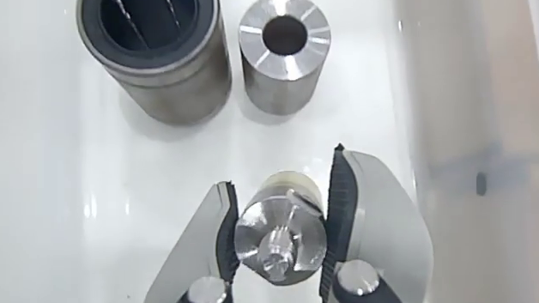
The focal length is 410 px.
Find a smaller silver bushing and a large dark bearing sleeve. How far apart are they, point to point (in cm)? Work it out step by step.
Smaller silver bushing: at (281, 54), depth ≈ 17.3 cm
Large dark bearing sleeve: at (154, 32), depth ≈ 17.9 cm
Gap across the image ≈ 5.7 cm
Depth gap = 17.9 − 17.3 = 0.6 cm
Total distance = √(gap across the image² + depth gap²) = √(5.7² + 0.6²) = 5.7 cm
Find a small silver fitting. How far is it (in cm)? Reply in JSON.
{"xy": [281, 239], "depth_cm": 10.6}
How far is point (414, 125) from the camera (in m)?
0.216
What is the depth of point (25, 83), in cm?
17.9
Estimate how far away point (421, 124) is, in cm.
21.2
